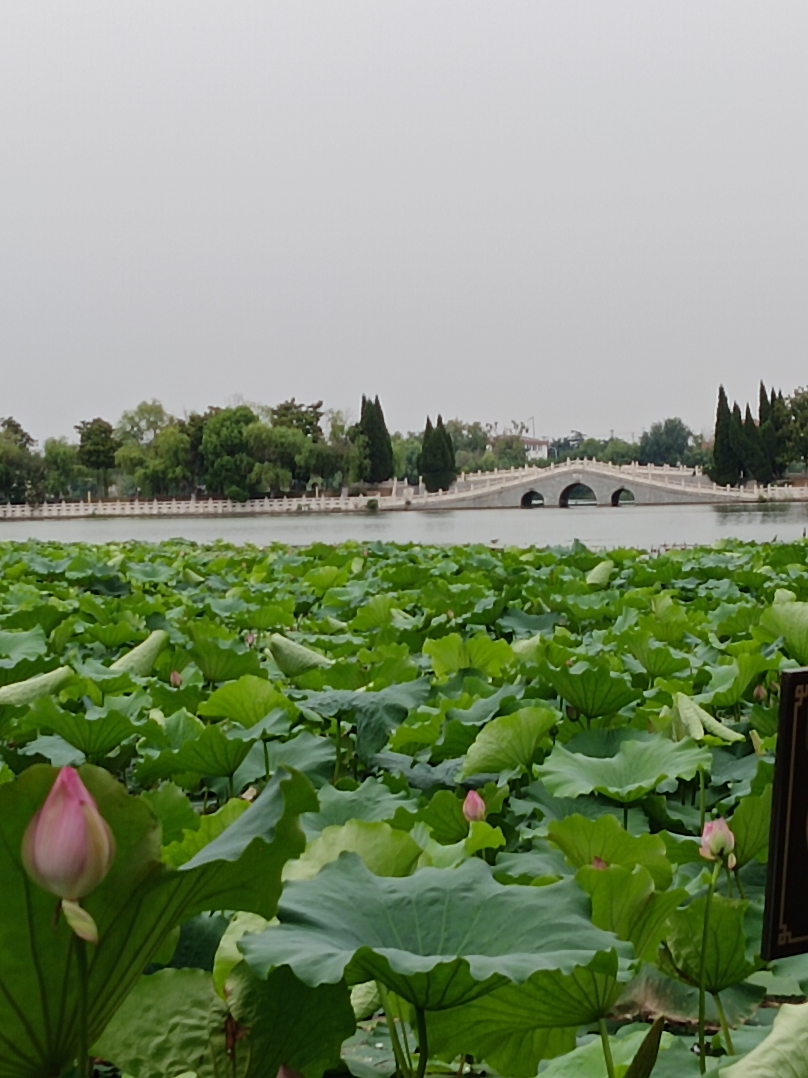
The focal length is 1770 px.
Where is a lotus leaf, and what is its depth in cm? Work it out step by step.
Location: (428, 931)
Edges: (243, 938), (622, 944)
Size in the image = sqrt((622 - 243)^2 + (944 - 938)^2) = 379 px
Real size ≈ 48.0 cm
Depth = focal length * real size / size in the image = 1770 * 48.0 / 379 = 224.2 cm
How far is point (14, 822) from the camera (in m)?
2.233
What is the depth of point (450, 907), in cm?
224.8
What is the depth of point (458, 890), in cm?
224.9
